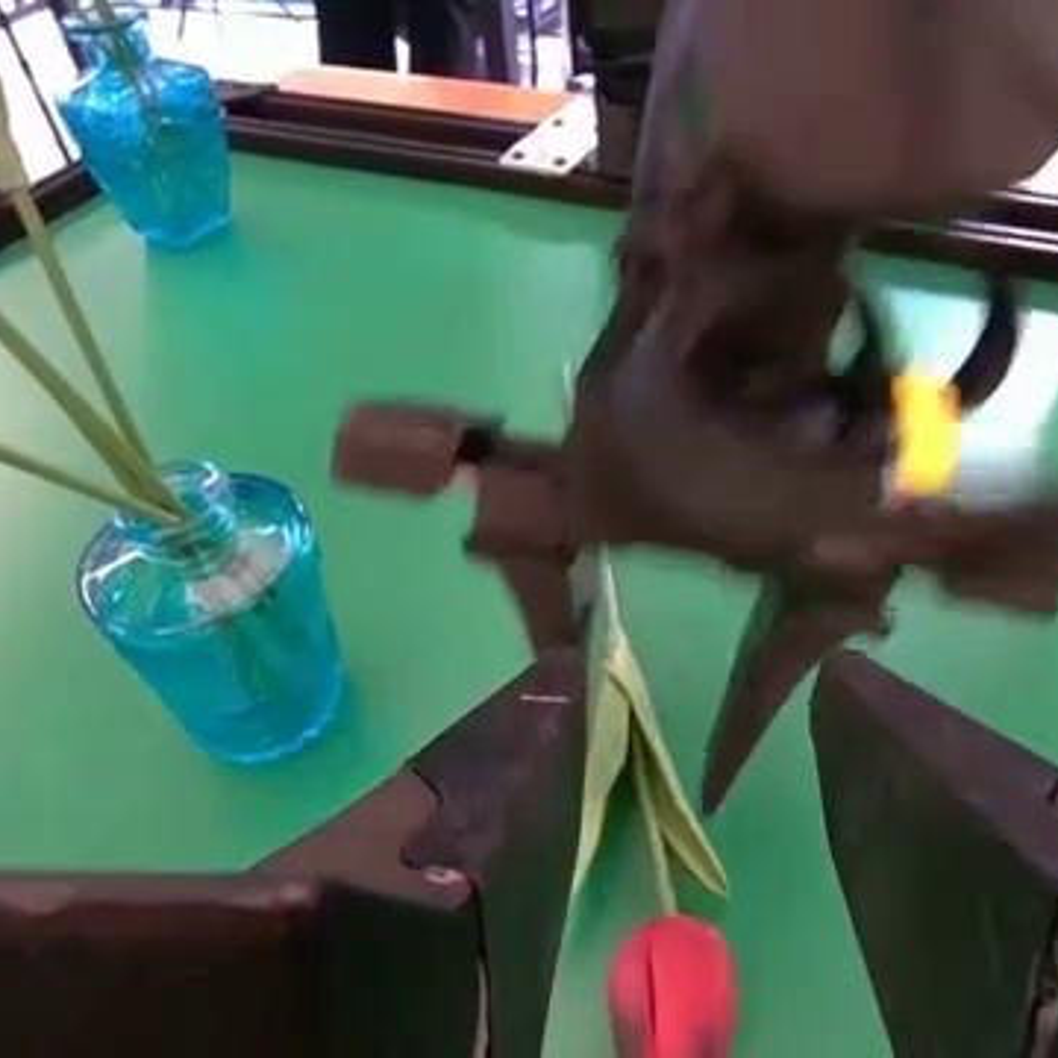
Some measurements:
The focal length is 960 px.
**depth from camera for the red tulip seen at x=674, y=968
Roughly is fine.**
0.22 m

**Verify: width of the blue vase seen at x=204, y=589 > 0.11 m?**
No

**Estimate, in the real 3D scene, the distance from the blue vase seen at x=204, y=589 to the red tulip seen at x=674, y=968. Roughly is fine.**
0.17 m

